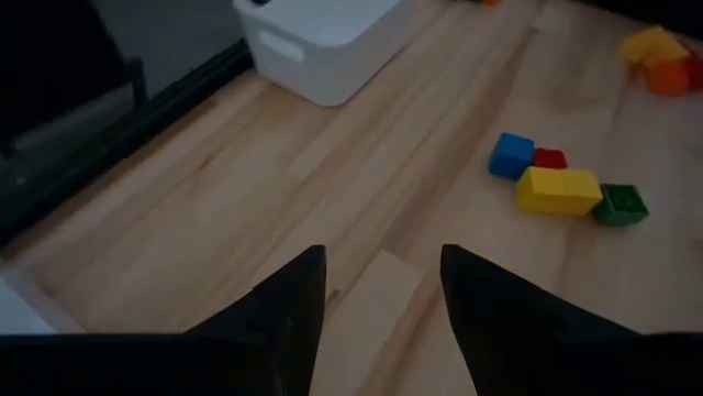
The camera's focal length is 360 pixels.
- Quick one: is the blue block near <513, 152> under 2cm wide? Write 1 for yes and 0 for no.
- 0
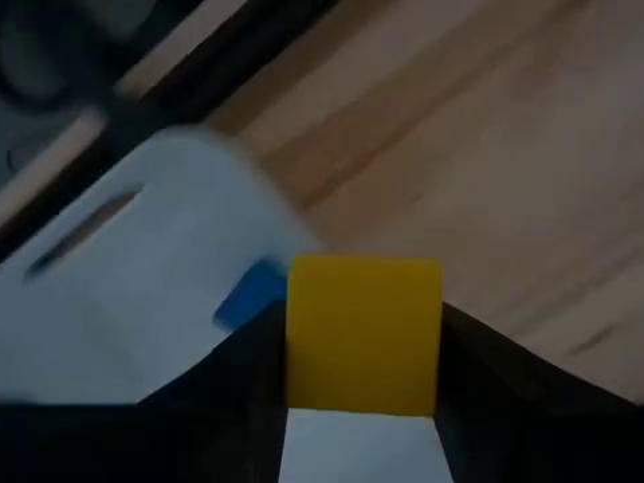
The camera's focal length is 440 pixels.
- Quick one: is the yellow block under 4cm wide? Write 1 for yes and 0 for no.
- 1
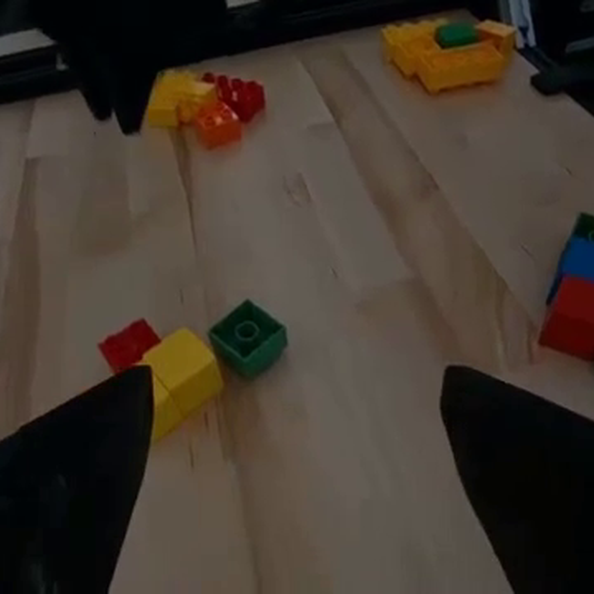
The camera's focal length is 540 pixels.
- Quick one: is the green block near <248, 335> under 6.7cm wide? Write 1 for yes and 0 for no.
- 1
